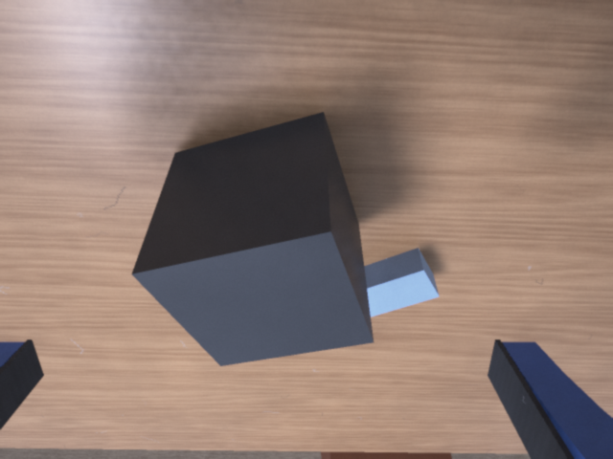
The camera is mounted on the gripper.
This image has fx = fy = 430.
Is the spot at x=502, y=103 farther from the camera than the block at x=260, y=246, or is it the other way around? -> the spot at x=502, y=103
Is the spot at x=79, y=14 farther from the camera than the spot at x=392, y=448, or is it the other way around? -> the spot at x=392, y=448
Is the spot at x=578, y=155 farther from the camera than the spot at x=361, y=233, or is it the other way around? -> the spot at x=361, y=233
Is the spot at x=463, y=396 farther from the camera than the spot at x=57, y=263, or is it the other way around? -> the spot at x=463, y=396
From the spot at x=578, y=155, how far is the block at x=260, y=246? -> about 3.6 inches
